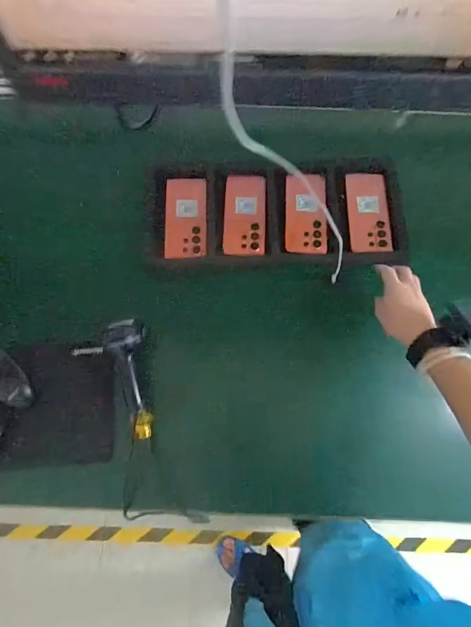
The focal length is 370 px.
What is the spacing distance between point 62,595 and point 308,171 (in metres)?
1.39

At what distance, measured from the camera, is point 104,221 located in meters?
0.67

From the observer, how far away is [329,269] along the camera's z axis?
0.68 meters

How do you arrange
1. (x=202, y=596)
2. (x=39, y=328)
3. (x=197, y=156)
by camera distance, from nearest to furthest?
1. (x=39, y=328)
2. (x=197, y=156)
3. (x=202, y=596)

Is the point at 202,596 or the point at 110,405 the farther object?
the point at 202,596

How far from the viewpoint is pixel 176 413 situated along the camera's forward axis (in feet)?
2.35

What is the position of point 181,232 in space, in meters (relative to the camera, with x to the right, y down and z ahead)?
(-0.099, -0.148, 0.683)

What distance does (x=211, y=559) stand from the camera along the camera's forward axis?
111.5 centimetres

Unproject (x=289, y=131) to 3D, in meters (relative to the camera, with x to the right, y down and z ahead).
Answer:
(0.098, -0.334, 0.685)

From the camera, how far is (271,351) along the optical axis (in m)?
0.73

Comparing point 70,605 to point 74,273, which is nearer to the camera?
point 74,273

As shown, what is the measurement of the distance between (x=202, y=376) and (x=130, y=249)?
273 mm

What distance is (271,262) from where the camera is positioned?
68.9 cm

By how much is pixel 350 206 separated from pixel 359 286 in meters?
0.16

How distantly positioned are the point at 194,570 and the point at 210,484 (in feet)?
1.91

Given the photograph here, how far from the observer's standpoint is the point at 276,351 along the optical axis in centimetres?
72.5

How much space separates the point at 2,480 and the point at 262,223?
60.4 cm

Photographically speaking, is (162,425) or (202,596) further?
(202,596)

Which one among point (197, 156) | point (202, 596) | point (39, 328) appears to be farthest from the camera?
point (202, 596)

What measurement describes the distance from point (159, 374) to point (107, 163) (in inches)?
15.37

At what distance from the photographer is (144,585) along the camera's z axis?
3.641 feet

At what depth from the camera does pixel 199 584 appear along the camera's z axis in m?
1.07

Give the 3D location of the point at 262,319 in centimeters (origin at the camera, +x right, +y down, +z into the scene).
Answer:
(5.2, 1.1, 72.0)
